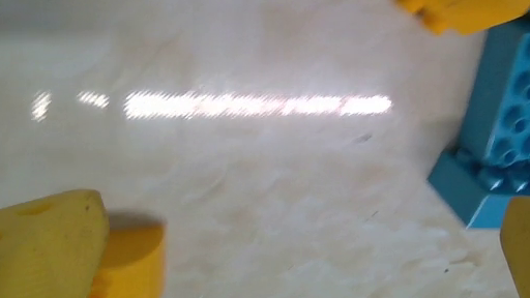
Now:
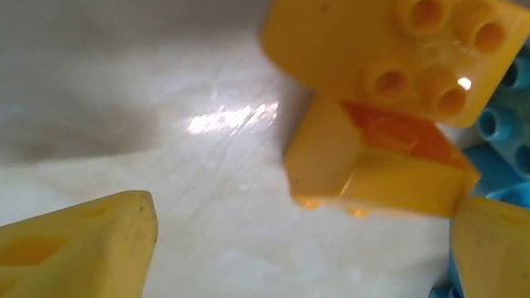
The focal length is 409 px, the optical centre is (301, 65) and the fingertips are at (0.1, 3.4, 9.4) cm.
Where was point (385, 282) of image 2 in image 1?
[412, 134]
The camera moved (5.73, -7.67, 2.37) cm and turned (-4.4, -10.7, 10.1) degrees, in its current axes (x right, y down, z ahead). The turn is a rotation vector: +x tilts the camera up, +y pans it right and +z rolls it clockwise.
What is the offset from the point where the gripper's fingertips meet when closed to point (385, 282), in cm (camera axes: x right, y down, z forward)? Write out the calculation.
Same point in image 1: (412, 134)
Lens distortion: small
Without the rotation = (412, 134) rotated by (4.4, 10.7, -10.1) degrees = (506, 77)
Shift in y = 77 - 282 = -205 px
Pixels from centre = 77 - 65 = 12 px
Depth = (focal length * move down - pixels from centre * move ahead) / shift = (409 * (-7.67) - 12 * 2.37) / (-205) = (-3137.03 - 28.44) / (-205) = -3165.47 / (-205) = 15.4 cm
Right of the camera = (x - centre x) * depth / focal length = (385 - 301) * 15.4 / 409 = 3.2 cm
Down from the camera = (y - centre y) * depth / focal length = (282 - 65) * 15.4 / 409 = 8.2 cm
From the fingertips = (right, down, depth) - fingertips = (3.2, 8.2, 15.4) - (0.1, 3.4, 9.4) = (3.1, 4.8, 6.0) cm
Between the fingers? no
